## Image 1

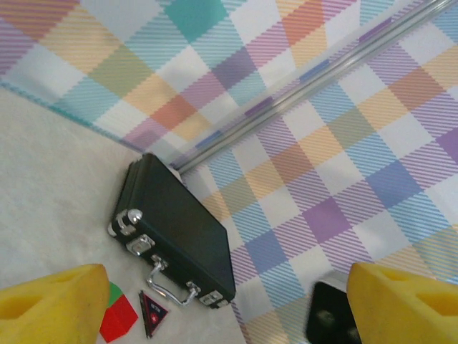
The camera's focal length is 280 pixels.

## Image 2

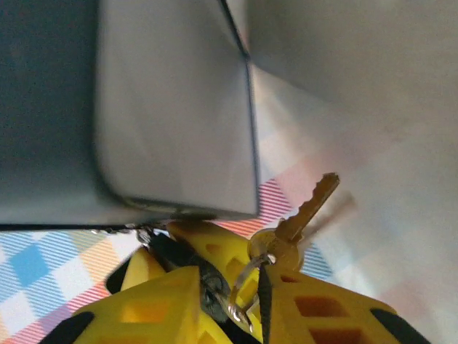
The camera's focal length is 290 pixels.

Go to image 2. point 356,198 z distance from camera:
7.0 inches
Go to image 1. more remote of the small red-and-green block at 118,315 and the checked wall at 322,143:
The checked wall
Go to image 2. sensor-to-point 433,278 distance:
5.4 inches
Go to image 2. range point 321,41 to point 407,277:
5.8 inches
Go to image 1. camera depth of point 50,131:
17.9 inches
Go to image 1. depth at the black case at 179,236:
19.5 inches
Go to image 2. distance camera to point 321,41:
4.3 inches
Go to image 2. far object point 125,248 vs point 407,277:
Point 125,248
